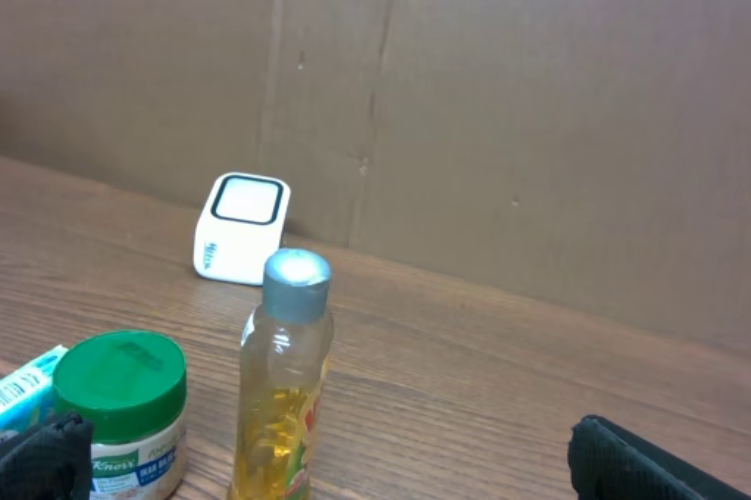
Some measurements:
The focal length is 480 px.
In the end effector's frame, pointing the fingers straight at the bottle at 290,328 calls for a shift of 1.0in to the left and 1.8in down.
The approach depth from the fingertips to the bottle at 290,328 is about 4.4in.
